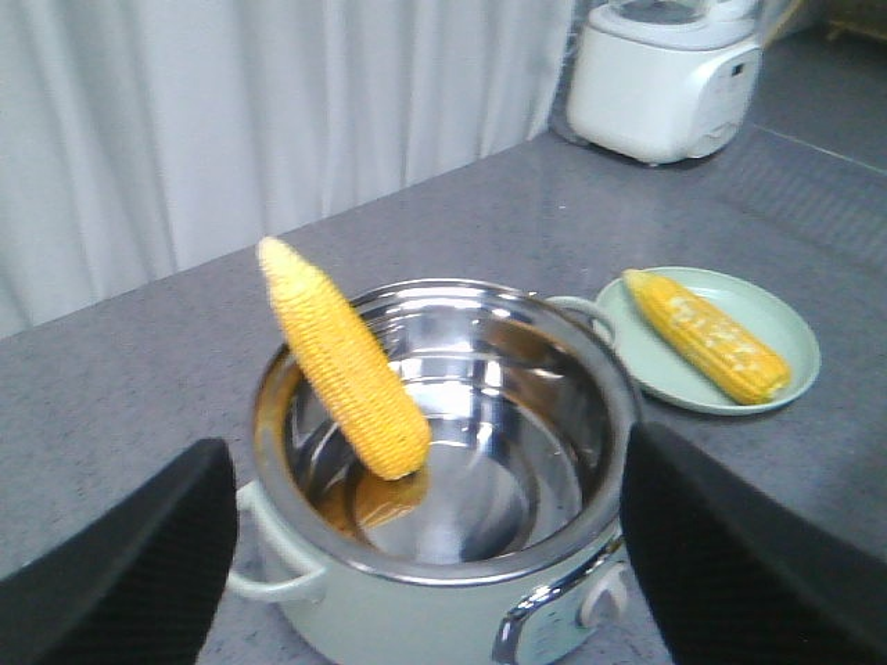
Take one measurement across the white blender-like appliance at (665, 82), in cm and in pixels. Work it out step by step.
Actual span ≈ 23.8 cm
Opposite edges: (571, 82), (754, 82)
Span in pixels = 754 − 571 = 183 px
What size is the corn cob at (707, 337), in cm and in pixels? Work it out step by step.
Actual span ≈ 17.8 cm
Opposite edges: (624, 271), (776, 392)
Span in pixels = √((776 − 624)² + (392 − 271)²) = 194 px
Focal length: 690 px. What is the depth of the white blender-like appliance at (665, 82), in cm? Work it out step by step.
Depth = focal length × actual span ÷ span in pixels = 690 × 23.8 ÷ 183 = 89.7 cm
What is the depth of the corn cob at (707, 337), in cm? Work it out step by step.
Depth = focal length × actual span ÷ span in pixels = 690 × 17.8 ÷ 194 = 63.3 cm
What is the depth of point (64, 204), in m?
0.631
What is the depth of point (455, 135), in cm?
92.3
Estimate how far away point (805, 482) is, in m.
0.544
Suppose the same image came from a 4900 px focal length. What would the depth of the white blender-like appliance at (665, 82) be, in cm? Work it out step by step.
Depth = focal length × actual span ÷ span in pixels = 4900 × 23.8 ÷ 183 = 637.3 cm
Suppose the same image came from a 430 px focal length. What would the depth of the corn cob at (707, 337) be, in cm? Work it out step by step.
Depth = focal length × actual span ÷ span in pixels = 430 × 17.8 ÷ 194 = 39.5 cm
